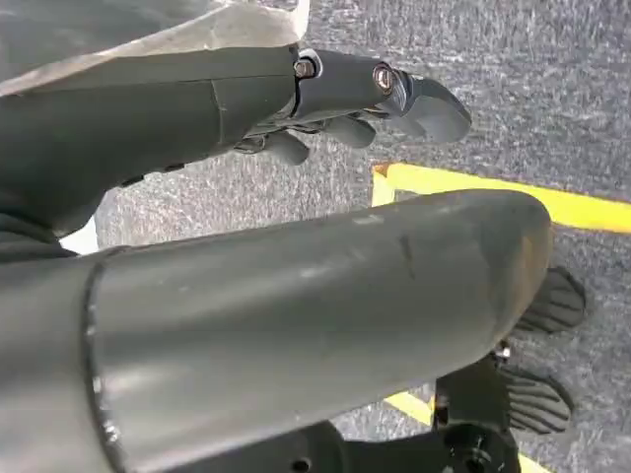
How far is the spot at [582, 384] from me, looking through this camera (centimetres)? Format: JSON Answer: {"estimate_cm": 58.6}
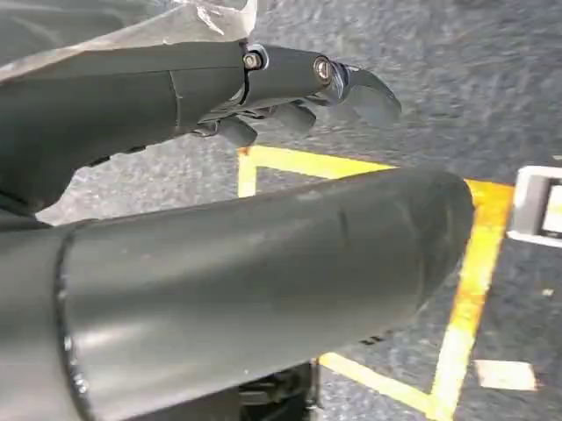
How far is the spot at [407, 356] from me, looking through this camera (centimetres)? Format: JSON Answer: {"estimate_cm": 75.7}
